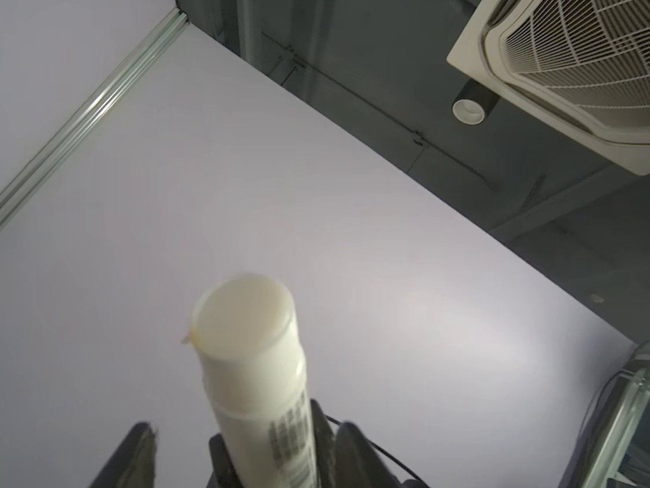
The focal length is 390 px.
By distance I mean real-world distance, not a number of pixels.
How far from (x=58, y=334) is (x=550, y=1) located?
1.88 meters

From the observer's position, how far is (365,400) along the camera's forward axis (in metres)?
0.67

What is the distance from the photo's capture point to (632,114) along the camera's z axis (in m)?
1.77

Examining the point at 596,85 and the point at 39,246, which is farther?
the point at 596,85

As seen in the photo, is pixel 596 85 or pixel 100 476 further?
pixel 596 85

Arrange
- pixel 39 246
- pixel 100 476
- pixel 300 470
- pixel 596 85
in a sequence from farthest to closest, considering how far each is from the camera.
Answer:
pixel 596 85
pixel 39 246
pixel 300 470
pixel 100 476

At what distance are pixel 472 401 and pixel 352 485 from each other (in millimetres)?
682

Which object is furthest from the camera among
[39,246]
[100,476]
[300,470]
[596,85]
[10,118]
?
[596,85]

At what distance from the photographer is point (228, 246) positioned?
27.31 inches

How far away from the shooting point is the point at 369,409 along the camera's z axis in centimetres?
67.2

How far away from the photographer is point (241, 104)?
2.507 feet

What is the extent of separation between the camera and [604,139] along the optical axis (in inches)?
75.76

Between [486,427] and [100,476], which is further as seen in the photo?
[486,427]

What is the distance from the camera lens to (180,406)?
0.62 meters

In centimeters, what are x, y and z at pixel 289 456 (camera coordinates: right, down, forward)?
(-1.0, 5.2, 10.5)

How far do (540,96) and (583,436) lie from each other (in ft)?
5.20

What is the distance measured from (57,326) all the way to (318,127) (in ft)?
1.94

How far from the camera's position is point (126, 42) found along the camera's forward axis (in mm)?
705

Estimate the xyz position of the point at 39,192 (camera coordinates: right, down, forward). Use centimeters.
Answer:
(-54.9, -9.1, 65.8)

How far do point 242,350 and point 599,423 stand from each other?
0.80 metres

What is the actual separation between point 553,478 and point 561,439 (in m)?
0.06

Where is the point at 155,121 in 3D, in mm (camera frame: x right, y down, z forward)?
(-343, -232, 730)

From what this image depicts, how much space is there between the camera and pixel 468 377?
0.71 metres
